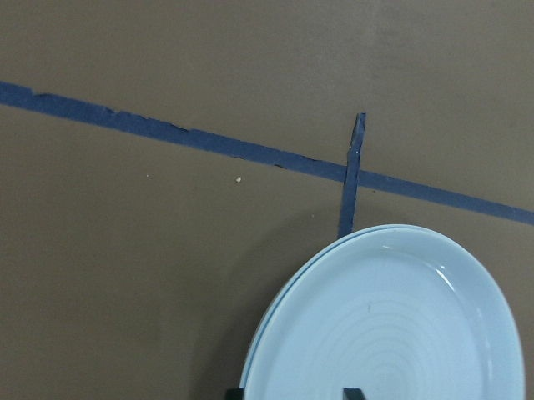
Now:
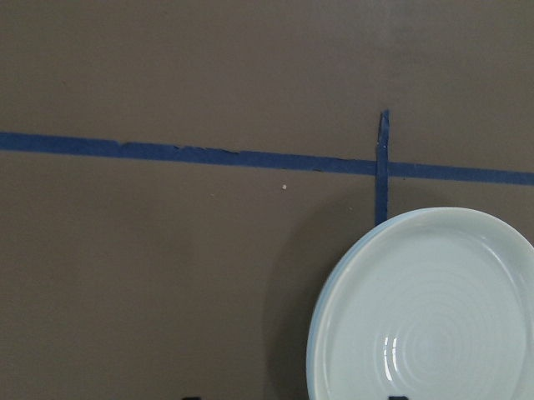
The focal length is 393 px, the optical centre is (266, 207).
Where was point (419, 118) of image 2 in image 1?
[396, 128]
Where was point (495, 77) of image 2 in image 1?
[475, 100]
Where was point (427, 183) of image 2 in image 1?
[398, 200]
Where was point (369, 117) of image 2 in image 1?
[343, 117]
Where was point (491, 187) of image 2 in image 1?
[462, 214]
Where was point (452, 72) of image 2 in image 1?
[434, 86]
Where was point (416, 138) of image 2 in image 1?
[391, 149]
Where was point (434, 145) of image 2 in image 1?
[409, 159]
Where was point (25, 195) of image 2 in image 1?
out of view
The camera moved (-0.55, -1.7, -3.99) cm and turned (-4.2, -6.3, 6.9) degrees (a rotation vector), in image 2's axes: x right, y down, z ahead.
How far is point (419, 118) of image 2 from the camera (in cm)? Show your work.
Same point in image 1: (396, 128)
Lens distortion: small
Corrected for the turn = (396, 128) rotated by (4.2, 6.3, -6.9) degrees = (436, 75)
Shift in y = 75 − 118 = -43 px
Pixels from centre = 75 − 207 = -132 px
Depth = (focal length × move down − pixels from centre × move ahead) / shift = (393 × (-1.7) − (-132) × (-3.99)) / (-43) = (-668.1 − 526.68) / (-43) = -1194.78 / (-43) = 27.8 cm
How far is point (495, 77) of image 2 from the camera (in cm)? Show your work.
Same point in image 1: (475, 100)
Lens distortion: small
Corrected for the turn = (475, 100) rotated by (4.2, 6.3, -6.9) degrees = (523, 30)
Shift in y = 30 − 77 = -47 px
Pixels from centre = 30 − 207 = -177 px
Depth = (focal length × move down − pixels from centre × move ahead) / shift = (393 × (-1.7) − (-177) × (-3.99)) / (-47) = (-668.1 − 706.23) / (-47) = -1374.33 / (-47) = 29.2 cm
